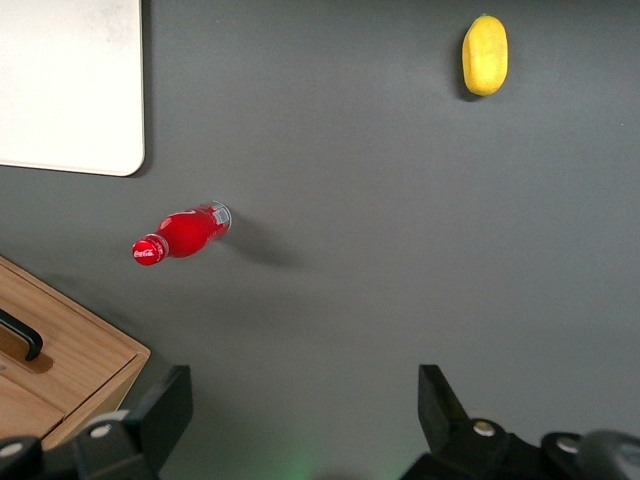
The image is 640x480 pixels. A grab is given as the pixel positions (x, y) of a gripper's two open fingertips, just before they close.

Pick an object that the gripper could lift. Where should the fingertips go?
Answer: [[152, 220], [178, 262]]

